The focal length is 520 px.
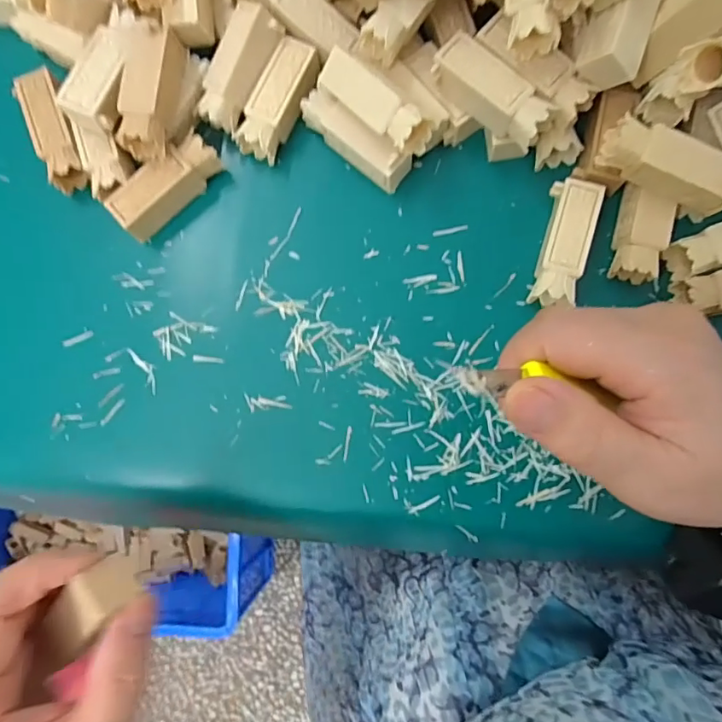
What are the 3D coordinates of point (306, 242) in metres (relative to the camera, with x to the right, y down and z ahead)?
(-0.029, -0.064, 0.282)

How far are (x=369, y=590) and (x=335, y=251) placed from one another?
0.886ft

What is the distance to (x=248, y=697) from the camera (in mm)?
993

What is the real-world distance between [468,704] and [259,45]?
370 millimetres

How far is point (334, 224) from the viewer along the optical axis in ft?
0.923

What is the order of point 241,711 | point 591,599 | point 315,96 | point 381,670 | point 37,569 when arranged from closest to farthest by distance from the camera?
point 37,569
point 315,96
point 591,599
point 381,670
point 241,711

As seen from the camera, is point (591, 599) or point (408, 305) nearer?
point (408, 305)

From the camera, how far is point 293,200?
28.5 cm

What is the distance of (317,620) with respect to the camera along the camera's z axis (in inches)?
16.13

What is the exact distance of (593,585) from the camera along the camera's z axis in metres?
0.310

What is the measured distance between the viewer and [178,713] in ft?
3.313

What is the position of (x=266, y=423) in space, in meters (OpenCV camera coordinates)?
(-0.048, 0.032, 0.273)

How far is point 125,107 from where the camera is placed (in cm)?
25.8

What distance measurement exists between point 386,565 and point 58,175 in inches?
13.59

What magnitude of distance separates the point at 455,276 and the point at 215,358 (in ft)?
0.439

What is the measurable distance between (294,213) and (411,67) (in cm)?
9.6

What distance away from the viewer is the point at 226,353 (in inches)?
11.00

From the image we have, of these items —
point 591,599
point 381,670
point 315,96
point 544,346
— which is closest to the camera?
point 544,346

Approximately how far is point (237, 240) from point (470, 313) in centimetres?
13.2

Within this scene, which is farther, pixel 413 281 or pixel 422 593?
pixel 422 593

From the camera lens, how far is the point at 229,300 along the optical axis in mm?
282

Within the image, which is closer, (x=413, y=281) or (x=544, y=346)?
(x=544, y=346)

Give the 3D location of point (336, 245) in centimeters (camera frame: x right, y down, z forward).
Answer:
(-1.3, -6.2, 28.0)
